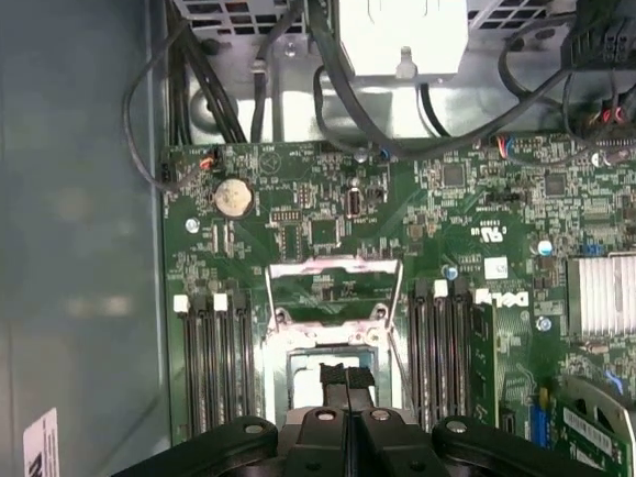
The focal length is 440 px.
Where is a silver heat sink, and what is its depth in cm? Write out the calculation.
Position in the image: (613, 296)
Edges: (612, 257), (614, 334)
Size in the image = √((614 − 612)² + (334 − 257)²) = 77 px
Physical size ≈ 4.3 cm
Depth = focal length × physical size / size in the image = 440 × 4.3 / 77 = 24.6 cm
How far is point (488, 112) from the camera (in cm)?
26.0
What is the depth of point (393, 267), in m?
0.245
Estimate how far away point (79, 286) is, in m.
0.157
